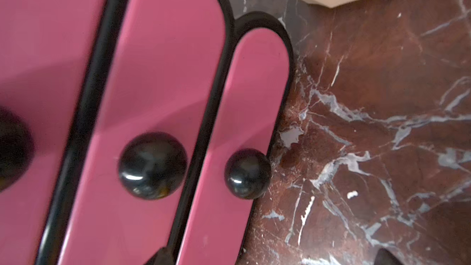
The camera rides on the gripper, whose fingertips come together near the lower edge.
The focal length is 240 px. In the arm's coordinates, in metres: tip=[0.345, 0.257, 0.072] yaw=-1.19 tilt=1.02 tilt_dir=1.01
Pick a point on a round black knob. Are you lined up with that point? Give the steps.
Round black knob: at (153, 156)
Spot straight below the gripper: (345, 241)
Offset right in the picture ≈ -0.038 m
Offset up in the picture ≈ 0.038 m
Picture right, in the arm's axes = (cos(yaw), sin(yaw)) = (cos(-1.19), sin(-1.19)) = (0.372, -0.928)
Picture up, in the arm's axes = (-sin(yaw), cos(yaw)) = (0.928, 0.372)
Move = offset right · picture right + offset up · picture up = -0.038 · (0.372, -0.928) + 0.038 · (0.928, 0.372) = (0.021, 0.049) m
Target = tip + move = (0.345, 0.257) + (0.021, 0.049) = (0.366, 0.306) m
Distance to move = √(0.021² + 0.049²) = 0.053 m
Lined up (within 0.02 m)? 0.053 ≥ 0.02, so no
